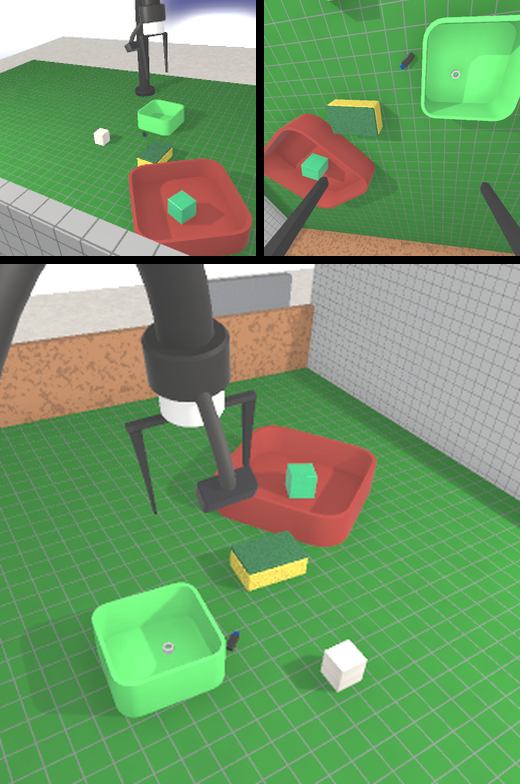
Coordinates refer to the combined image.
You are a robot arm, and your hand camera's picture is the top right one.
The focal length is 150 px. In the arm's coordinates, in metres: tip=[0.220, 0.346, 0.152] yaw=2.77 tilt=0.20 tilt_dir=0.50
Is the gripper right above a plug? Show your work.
Plug: at (407, 60)
Spot straight below the gripper: (422, 86)
Error right in the picture ≈ -0.027 m
Error up in the picture ≈ 0.042 m
Picture right, in the arm's axes = (cos(yaw), sin(yaw)) = (cos(2.77), sin(2.77)) = (-0.932, 0.363)
Picture up, in the arm's axes = (-sin(yaw), cos(yaw)) = (-0.363, -0.932)
Move = error right · picture right + error up · picture up = -0.027 · (-0.932, 0.363) + 0.042 · (-0.363, -0.932) = (0.010, -0.049) m
Goal = tip + move = (0.220, 0.346) + (0.010, -0.049) = (0.230, 0.297) m
Distance to move = √(0.010² + (-0.049)²) = 0.050 m
Lined up (within 0.02 m)? 0.050 ≥ 0.02, so no
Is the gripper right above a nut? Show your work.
Nut: at (456, 76)
Spot straight below the gripper: (422, 86)
Error right in the picture ≈ 0.055 m
Error up in the picture ≈ 0.022 m
Picture right, in the arm's axes = (cos(yaw), sin(yaw)) = (cos(2.77), sin(2.77)) = (-0.932, 0.363)
Picture up, in the arm's axes = (-sin(yaw), cos(yaw)) = (-0.363, -0.932)
Move = error right · picture right + error up · picture up = 0.055 · (-0.932, 0.363) + 0.022 · (-0.363, -0.932) = (-0.059, -0.001) m
Goal = tip + move = (0.220, 0.346) + (-0.059, -0.001) = (0.161, 0.345) m
Distance to move = √((-0.059)² + (-0.001)²) = 0.059 m
Lined up (within 0.02 m)? 0.059 ≥ 0.02, so no
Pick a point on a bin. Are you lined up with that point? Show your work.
Bin: at (479, 64)
Spot straight below the gripper: (422, 86)
Error right in the picture ≈ 0.088 m
Error up in the picture ≈ 0.042 m
Picture right, in the arm's axes = (cos(yaw), sin(yaw)) = (cos(2.77), sin(2.77)) = (-0.932, 0.363)
Picture up, in the arm's axes = (-sin(yaw), cos(yaw)) = (-0.363, -0.932)
Move = error right · picture right + error up · picture up = 0.088 · (-0.932, 0.363) + 0.042 · (-0.363, -0.932) = (-0.097, -0.007) m
Goal = tip + move = (0.220, 0.346) + (-0.097, -0.007) = (0.123, 0.339) m
Distance to move = √((-0.097)² + (-0.007)²) = 0.097 m
Lined up (within 0.02 m)? 0.097 ≥ 0.02, so no
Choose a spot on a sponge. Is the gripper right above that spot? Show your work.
Sponge: at (354, 117)
Spot straight below the gripper: (422, 86)
Error right in the picture ≈ -0.120 m
Error up in the picture ≈ -0.056 m
Picture right, in the arm's axes = (cos(yaw), sin(yaw)) = (cos(2.77), sin(2.77)) = (-0.932, 0.363)
Picture up, in the arm's axes = (-sin(yaw), cos(yaw)) = (-0.363, -0.932)
Move = error right · picture right + error up · picture up = -0.120 · (-0.932, 0.363) + (-0.056) · (-0.363, -0.932) = (0.132, 0.009) m
Goal = tip + move = (0.220, 0.346) + (0.132, 0.009) = (0.352, 0.355) m
Distance to move = √(0.132² + 0.009²) = 0.132 m
Lined up (within 0.02 m)? 0.132 ≥ 0.02, so no
